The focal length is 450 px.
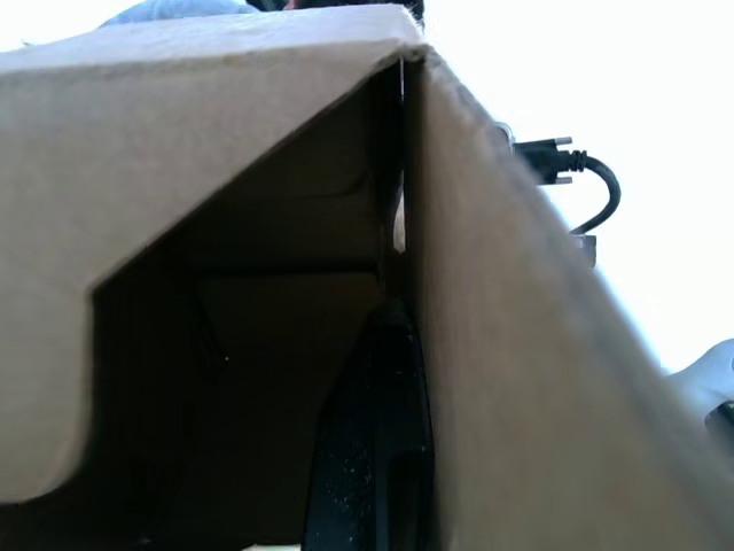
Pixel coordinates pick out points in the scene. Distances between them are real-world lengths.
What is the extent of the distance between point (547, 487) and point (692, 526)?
0.015 meters

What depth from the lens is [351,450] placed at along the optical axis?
0.198 feet

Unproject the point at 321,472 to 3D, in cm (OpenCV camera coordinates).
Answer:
(-0.6, 2.6, 6.0)

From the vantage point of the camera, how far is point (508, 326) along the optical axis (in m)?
0.051

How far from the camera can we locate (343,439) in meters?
0.062

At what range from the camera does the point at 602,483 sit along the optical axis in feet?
0.121

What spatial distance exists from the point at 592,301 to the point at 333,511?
0.039 meters

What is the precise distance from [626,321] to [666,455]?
0.012 m

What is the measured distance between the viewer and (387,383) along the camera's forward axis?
0.067 meters

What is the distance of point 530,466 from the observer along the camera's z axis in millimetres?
48

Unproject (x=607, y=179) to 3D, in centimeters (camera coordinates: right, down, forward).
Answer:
(11.2, -4.4, 20.8)

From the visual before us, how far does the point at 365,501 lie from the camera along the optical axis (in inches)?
2.17

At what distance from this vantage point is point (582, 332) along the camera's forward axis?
1.56 inches

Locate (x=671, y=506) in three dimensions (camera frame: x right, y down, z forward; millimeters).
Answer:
(22, 16, 32)

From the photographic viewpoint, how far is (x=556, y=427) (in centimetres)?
4.3
